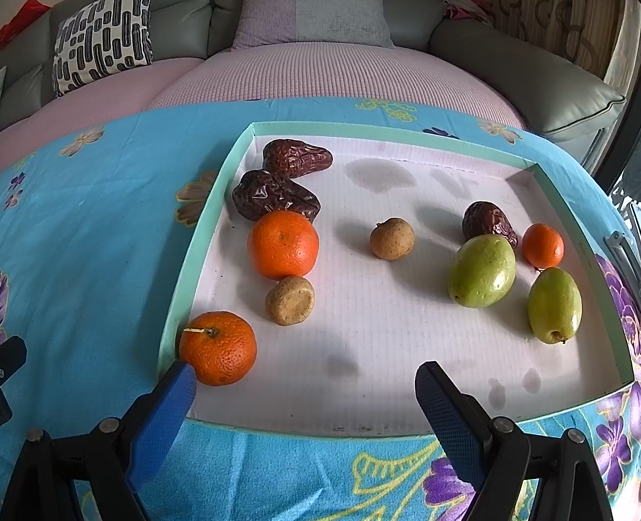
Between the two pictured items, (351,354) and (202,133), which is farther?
(202,133)

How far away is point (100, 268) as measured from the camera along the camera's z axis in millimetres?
171

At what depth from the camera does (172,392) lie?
0.268ft

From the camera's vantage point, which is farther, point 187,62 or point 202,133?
point 187,62

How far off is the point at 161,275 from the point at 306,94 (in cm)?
34.4

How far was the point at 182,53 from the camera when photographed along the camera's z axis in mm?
696

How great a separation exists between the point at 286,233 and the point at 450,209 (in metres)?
0.141

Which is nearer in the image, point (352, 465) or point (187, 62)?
point (352, 465)

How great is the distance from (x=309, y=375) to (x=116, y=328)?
0.394 ft

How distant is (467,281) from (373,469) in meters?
0.106

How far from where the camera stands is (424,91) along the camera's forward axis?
0.409 metres

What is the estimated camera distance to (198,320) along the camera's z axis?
4.81 inches

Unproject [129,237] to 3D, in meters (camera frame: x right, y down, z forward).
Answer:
(-0.147, -0.021, 0.191)

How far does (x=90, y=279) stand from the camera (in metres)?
0.164

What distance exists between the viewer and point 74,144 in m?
0.298

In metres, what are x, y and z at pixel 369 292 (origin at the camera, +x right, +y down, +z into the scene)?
(0.028, 0.018, 0.166)

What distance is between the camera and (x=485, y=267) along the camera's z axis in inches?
5.51

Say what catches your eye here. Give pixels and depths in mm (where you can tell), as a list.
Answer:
- stand (628, 268)
- shallow teal-rimmed tray (205, 213): 164 mm
